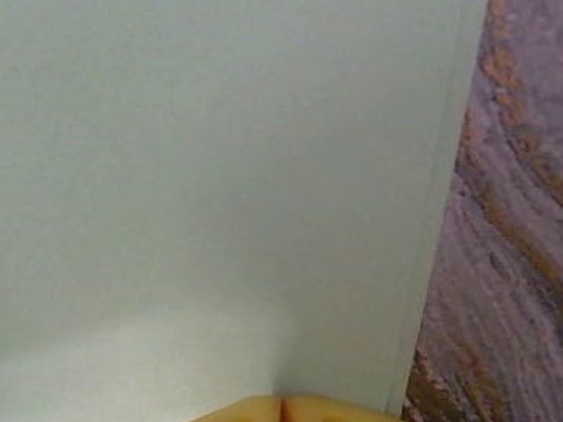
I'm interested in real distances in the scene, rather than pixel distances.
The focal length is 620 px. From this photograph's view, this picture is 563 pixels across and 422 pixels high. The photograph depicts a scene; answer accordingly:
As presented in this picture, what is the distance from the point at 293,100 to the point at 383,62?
1.3 centimetres

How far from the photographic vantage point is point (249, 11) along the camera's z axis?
7.1cm

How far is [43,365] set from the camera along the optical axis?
130mm

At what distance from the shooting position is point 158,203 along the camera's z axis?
9.2cm

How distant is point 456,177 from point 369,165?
0.010 meters

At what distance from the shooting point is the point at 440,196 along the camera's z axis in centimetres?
6.7

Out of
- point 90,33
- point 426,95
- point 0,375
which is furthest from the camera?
point 0,375

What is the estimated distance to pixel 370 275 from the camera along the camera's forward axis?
0.076m

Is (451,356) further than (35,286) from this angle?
No

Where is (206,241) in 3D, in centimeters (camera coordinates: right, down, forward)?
(-1.1, 0.4, 8.9)

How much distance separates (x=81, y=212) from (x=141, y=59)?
0.032 m

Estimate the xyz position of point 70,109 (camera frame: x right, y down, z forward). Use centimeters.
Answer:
(-3.3, -1.6, 9.5)

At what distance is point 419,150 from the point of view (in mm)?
66

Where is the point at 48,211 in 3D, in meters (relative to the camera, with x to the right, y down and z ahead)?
(-0.041, 0.000, 0.109)

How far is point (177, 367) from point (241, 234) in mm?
32

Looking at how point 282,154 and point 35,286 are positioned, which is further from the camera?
point 35,286

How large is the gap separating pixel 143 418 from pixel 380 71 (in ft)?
0.268

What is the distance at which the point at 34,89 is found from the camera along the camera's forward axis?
9.8 centimetres

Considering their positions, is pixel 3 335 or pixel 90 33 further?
pixel 3 335

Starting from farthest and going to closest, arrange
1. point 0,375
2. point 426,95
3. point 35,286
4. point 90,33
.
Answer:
point 0,375 > point 35,286 > point 90,33 > point 426,95

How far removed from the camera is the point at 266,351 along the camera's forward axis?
90 mm

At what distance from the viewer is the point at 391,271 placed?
0.242ft
